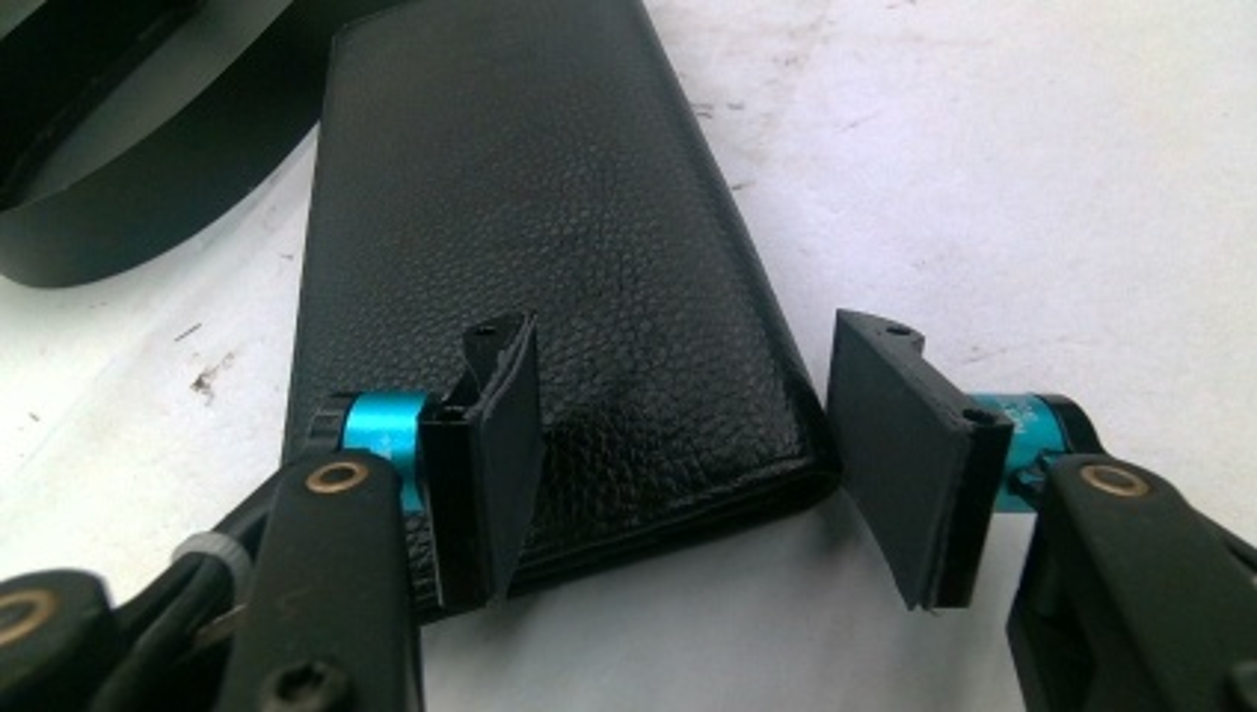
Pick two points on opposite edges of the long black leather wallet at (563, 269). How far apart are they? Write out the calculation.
Real size ≈ 9.5 cm
Edges: (295, 355), (736, 214)
Size in the image = √((736 − 295)² + (355 − 214)²) = 463 px
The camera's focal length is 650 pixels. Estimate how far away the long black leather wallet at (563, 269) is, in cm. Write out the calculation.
Distance = focal length × real size ÷ size in the image = 650 × 9.5 ÷ 463 = 13.3 cm
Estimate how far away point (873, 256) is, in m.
0.128
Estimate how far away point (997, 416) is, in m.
0.066
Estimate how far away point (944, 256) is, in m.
0.123
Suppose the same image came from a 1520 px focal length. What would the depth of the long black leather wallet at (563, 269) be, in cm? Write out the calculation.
Distance = focal length × real size ÷ size in the image = 1520 × 9.5 ÷ 463 = 31.2 cm
